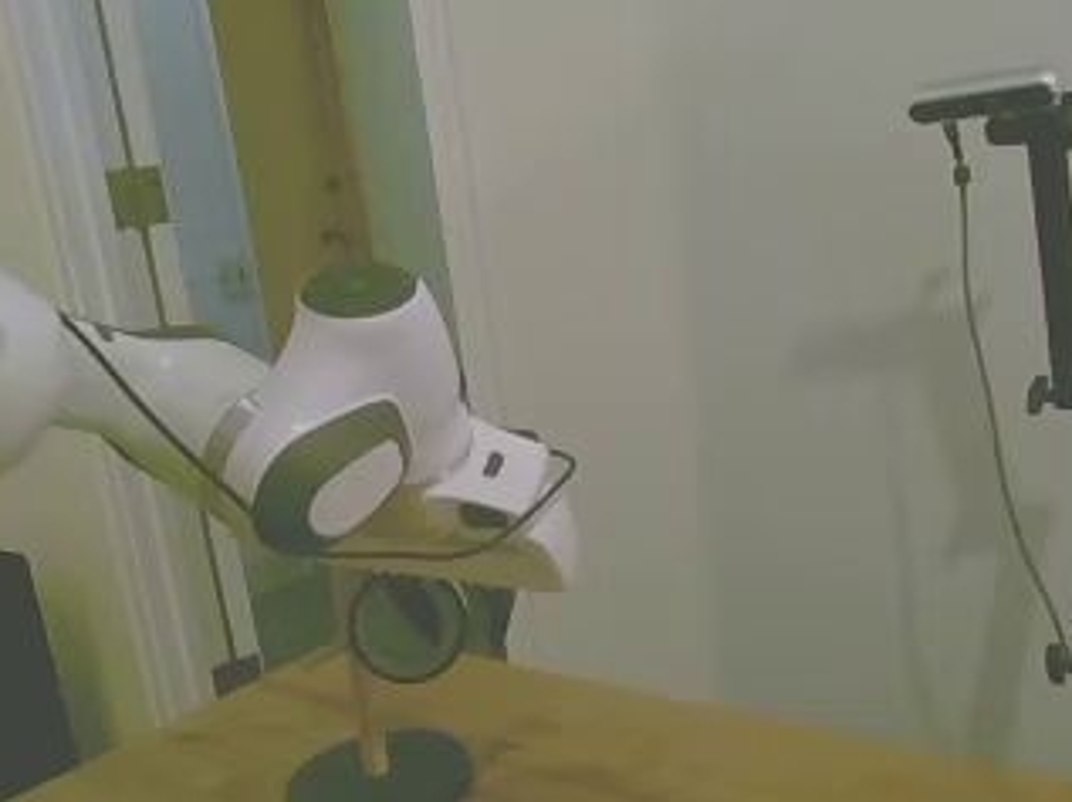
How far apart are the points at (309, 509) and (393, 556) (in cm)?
20.0
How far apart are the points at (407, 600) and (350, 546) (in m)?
0.071
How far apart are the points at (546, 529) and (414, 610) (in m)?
0.173
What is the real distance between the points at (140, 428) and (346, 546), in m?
0.201
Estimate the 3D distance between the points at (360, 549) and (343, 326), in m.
0.237
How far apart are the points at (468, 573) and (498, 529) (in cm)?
8.1
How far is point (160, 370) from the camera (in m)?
0.781
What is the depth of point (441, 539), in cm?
90.8
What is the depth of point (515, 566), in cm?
90.4
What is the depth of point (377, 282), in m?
0.766
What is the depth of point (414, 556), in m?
0.928
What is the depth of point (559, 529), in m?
0.880
